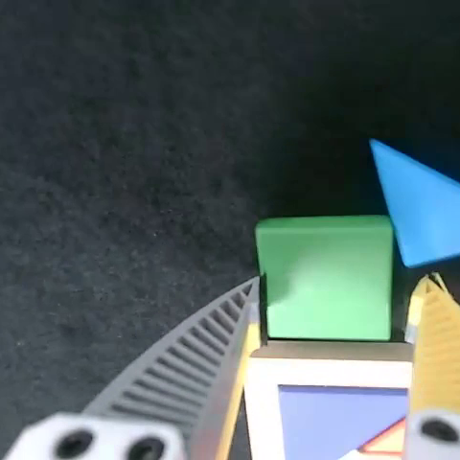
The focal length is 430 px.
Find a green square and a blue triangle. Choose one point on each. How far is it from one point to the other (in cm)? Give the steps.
Green square: pixel (326, 278), depth ≈ 11.5 cm
Blue triangle: pixel (442, 212), depth ≈ 10.8 cm
Difference across the image ≈ 3.3 cm
Depth difference = 11.5 - 10.8 = 0.7 cm
Total distance = √(difference across the image² + depth difference²) = √(3.3² + 0.7²) = 3.4 cm
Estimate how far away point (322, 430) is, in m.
0.14
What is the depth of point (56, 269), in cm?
13.7
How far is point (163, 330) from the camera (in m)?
0.14
